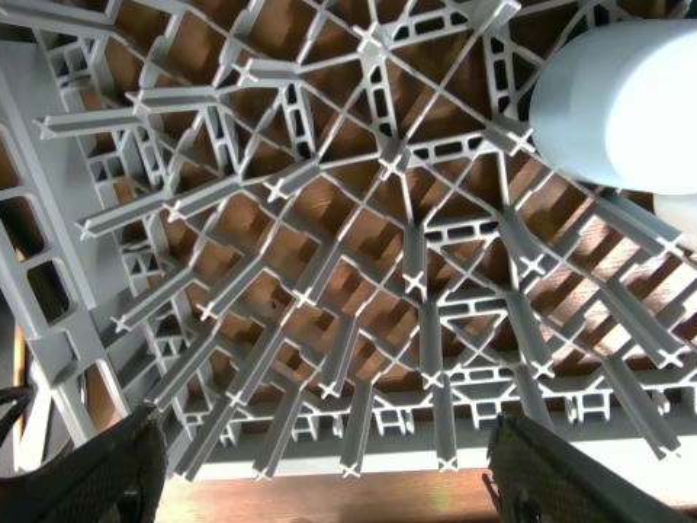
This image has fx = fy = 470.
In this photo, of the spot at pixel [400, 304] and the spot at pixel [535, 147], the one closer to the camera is the spot at pixel [535, 147].
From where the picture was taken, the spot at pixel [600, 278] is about 11.6 in away.
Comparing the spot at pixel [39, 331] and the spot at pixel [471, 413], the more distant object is the spot at pixel [471, 413].
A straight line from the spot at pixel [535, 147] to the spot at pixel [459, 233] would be 2.5 in long.
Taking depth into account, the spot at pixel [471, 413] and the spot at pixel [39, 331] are 11.0 in apart.
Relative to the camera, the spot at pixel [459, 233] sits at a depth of 11.4 in.
